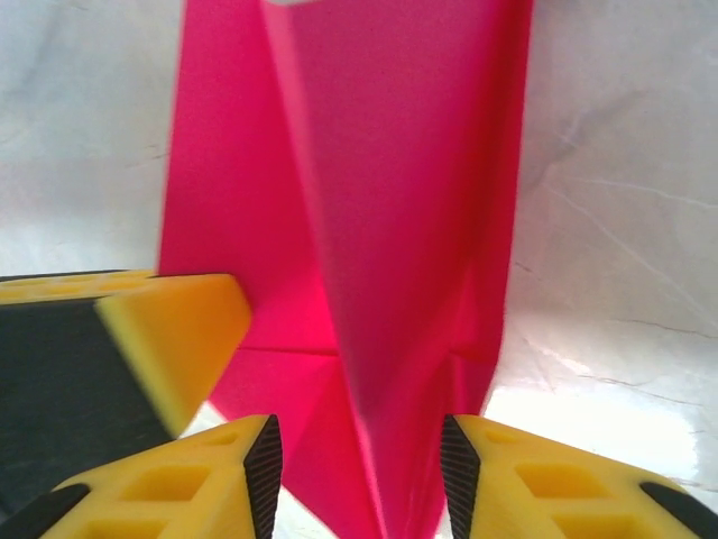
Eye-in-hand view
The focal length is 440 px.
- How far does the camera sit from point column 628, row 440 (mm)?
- 113 mm
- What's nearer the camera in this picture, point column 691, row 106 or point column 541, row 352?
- point column 691, row 106
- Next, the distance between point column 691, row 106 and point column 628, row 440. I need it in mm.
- 82 mm
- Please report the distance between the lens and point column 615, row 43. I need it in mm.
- 95 mm
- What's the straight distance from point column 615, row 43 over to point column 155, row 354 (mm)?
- 120 mm
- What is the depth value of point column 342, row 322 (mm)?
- 107 mm
